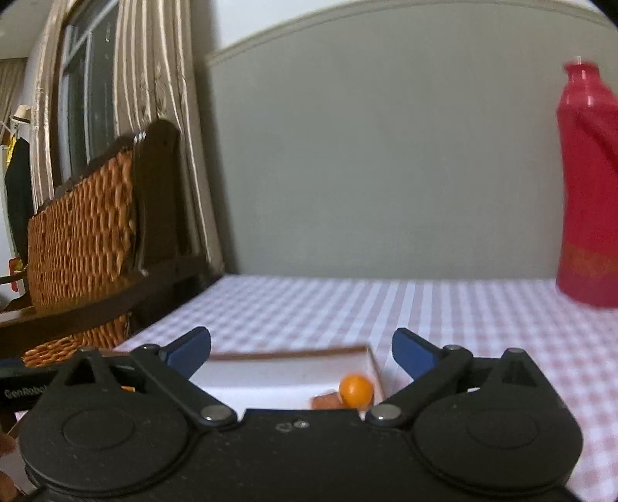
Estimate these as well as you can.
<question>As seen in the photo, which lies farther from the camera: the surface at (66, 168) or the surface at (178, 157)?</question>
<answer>the surface at (66, 168)</answer>
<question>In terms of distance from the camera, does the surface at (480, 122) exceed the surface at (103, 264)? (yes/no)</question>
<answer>no</answer>
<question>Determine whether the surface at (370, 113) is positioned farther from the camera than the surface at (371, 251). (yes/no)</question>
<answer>no</answer>
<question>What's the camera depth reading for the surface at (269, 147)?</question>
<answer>roughly 573 millimetres</answer>
